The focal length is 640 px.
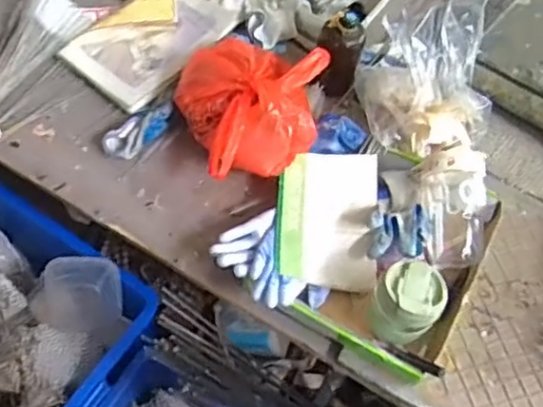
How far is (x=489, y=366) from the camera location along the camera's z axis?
2.729 ft

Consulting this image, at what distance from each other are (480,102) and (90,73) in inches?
22.84

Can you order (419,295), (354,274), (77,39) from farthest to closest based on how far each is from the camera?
(77,39) > (354,274) > (419,295)

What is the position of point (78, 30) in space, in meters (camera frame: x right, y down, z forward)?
(-0.311, -0.278, 1.021)

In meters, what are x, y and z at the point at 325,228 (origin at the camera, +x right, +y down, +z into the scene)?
(0.073, 0.034, 0.865)

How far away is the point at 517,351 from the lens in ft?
2.772

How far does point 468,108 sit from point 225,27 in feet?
1.325

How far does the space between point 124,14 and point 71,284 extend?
1.463 feet

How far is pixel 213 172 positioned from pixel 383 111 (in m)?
0.279

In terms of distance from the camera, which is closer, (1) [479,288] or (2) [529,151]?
(1) [479,288]

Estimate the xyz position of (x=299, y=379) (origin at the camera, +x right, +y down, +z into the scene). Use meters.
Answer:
(0.047, 0.304, 1.102)

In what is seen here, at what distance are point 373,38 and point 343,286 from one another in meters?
0.483

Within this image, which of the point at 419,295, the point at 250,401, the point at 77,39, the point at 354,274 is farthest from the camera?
the point at 77,39

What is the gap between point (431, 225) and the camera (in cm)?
87.6

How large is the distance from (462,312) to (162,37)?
2.018 feet

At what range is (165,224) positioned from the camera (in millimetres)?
902

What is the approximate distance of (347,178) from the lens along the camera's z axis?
35.53 inches

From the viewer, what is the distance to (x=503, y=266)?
912 millimetres

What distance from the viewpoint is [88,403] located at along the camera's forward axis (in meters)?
0.935

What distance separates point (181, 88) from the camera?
3.043ft

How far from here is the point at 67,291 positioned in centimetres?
99.4

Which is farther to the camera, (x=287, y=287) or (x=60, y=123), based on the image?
(x=60, y=123)

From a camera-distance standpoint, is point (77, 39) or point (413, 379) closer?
point (413, 379)
